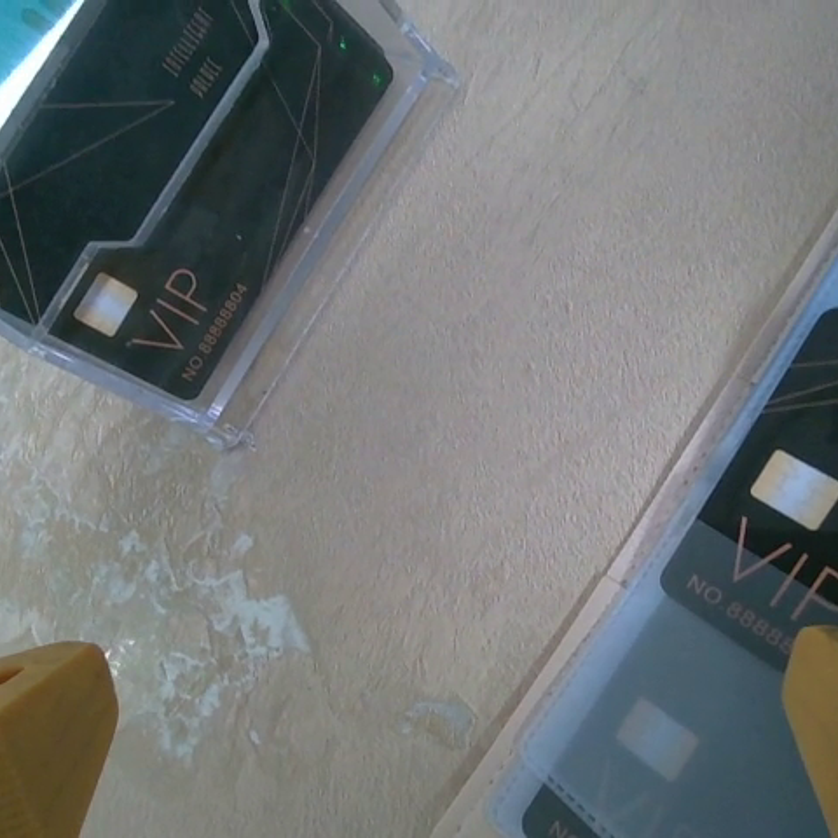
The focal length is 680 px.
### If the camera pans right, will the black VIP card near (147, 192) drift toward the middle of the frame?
no

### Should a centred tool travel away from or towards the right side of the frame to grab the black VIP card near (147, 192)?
away from

